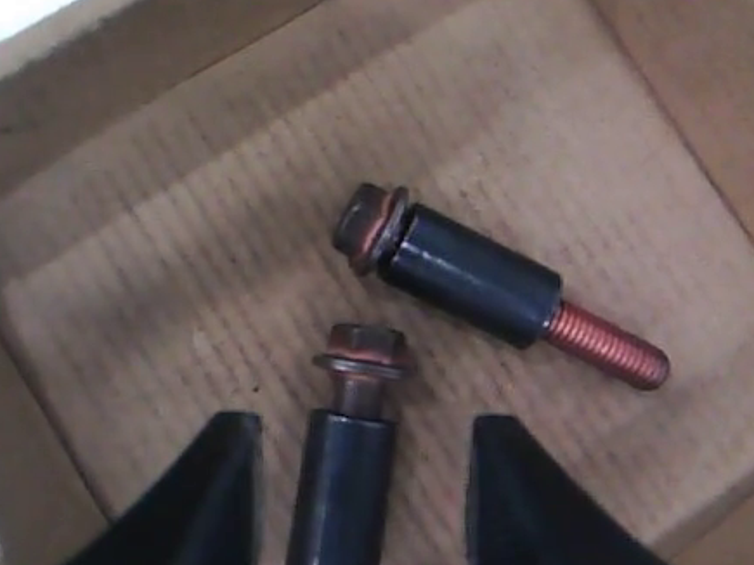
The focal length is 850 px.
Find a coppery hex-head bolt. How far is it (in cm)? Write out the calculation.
Location: (420, 250)
Opposite edges: (343, 211), (667, 373)
Apparent span = sqrt((667 - 343)**2 + (373 - 211)**2) = 362 px
Real span ~ 7.5 cm
Distance = focal length * real span / apparent span = 850 * 7.5 / 362 = 17.6 cm
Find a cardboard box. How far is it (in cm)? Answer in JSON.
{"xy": [77, 233], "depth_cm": 17.6}
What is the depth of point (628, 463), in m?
0.183
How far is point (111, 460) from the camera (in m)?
0.172
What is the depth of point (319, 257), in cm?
18.1
